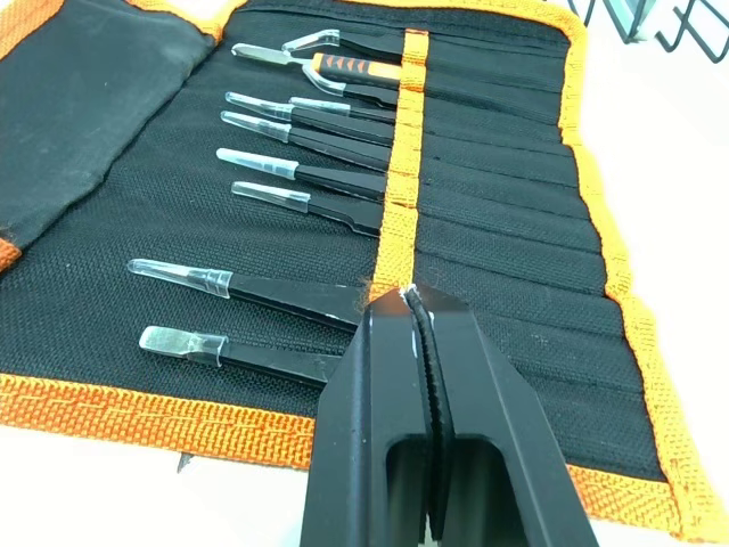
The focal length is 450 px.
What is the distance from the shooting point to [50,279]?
106mm

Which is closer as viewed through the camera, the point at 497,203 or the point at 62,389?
the point at 62,389

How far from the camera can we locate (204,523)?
0.080 meters

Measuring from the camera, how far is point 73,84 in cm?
15.4

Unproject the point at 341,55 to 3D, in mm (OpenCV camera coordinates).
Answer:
(-10, -91, 188)

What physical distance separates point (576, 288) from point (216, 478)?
9.6 centimetres

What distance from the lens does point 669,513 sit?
8.1 centimetres

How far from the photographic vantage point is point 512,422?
0.060 metres

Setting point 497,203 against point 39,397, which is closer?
point 39,397

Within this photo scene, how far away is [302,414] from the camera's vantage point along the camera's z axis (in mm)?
92

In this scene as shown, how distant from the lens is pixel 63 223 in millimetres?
118

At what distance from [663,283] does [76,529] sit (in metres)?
0.143

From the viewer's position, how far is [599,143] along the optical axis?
0.549 feet

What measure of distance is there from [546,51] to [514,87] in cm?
3.6

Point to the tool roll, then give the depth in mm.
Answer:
[501, 274], 118 mm

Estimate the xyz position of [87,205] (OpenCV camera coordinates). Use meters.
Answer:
(-0.076, -0.018, 0.124)

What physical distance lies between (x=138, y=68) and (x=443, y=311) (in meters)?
0.152

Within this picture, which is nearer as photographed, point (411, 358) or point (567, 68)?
point (411, 358)
